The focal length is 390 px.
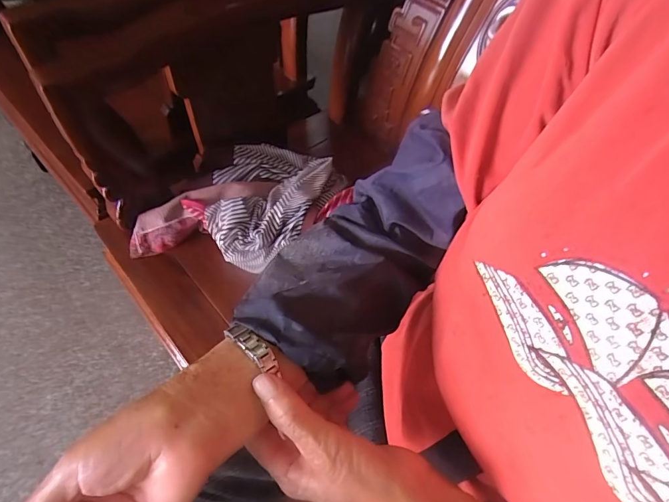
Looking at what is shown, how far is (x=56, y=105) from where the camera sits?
45.5 centimetres

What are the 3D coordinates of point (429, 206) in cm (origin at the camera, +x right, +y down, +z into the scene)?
(6.3, -2.8, 27.7)

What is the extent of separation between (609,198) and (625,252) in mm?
23

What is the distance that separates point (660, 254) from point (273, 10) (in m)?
0.670

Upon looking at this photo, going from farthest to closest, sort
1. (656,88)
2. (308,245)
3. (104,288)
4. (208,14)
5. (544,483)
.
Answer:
1. (104,288)
2. (208,14)
3. (308,245)
4. (544,483)
5. (656,88)

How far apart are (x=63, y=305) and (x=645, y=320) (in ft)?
3.906

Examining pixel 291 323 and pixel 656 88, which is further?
pixel 291 323

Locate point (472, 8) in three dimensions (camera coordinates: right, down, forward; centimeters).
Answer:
(19.7, -35.1, 63.0)

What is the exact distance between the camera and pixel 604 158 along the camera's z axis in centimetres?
17.5

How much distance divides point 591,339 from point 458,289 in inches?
3.16

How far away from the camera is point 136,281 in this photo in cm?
56.9

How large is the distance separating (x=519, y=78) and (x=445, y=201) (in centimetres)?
7.6

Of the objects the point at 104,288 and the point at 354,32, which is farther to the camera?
the point at 104,288

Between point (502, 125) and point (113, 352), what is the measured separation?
1.005 metres

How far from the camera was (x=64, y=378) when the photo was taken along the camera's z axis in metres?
0.867

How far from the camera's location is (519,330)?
0.652ft

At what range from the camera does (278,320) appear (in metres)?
0.249

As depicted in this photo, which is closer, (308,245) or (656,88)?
(656,88)

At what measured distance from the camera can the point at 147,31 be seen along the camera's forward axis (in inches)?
23.34

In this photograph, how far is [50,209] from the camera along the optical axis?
1.186 metres

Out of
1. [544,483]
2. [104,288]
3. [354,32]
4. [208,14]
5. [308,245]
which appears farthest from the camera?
[104,288]

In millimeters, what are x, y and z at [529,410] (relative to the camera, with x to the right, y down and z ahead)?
(99, 83, 205)

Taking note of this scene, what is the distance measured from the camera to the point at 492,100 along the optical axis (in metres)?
0.233
